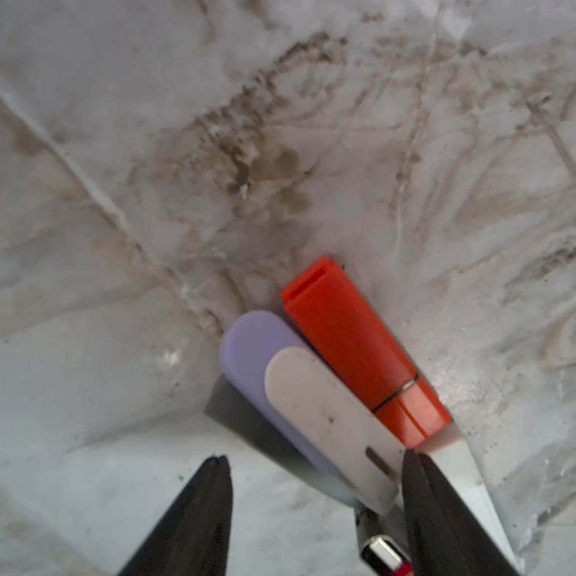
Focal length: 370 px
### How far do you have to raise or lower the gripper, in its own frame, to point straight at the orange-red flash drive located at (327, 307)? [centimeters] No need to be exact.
up by 4

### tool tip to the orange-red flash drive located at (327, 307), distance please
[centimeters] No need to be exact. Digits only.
4

